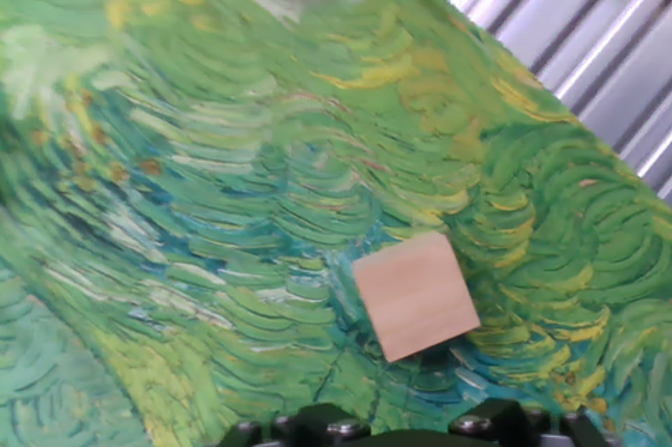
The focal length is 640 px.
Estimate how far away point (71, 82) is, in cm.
40.6
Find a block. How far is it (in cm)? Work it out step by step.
Location: (411, 285)
Endpoints: (395, 244), (435, 343)
Size in the image = √((435 - 395)² + (343 - 244)²) = 107 px
True size ≈ 6.4 cm
Distance = focal length · true size / size in the image = 640 · 6.4 / 107 = 38.3 cm
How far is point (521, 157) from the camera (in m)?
0.44
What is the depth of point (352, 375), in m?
0.43
